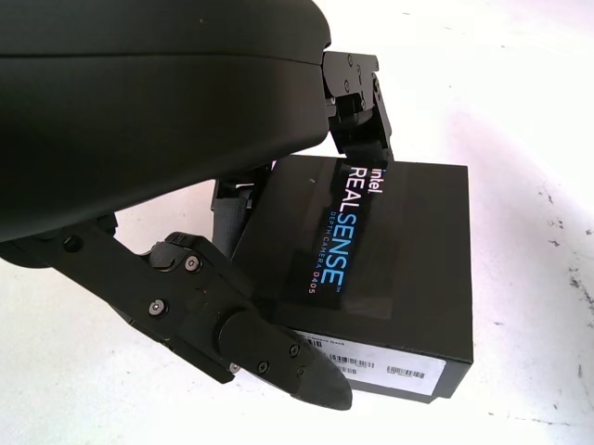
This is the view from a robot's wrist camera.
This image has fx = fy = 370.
If you stretched a string from point 471,424 straight to point 528,367, how long would it be? Reply in plain English. I'd say 5.5 centimetres.
Depth to point 36,424, please. Reply in plain English. The camera is 20.1 centimetres from point 36,424.
What depth would a depth sensor at the camera report for point 57,329? Reply in plain English. I'd estimate 22.8 centimetres.
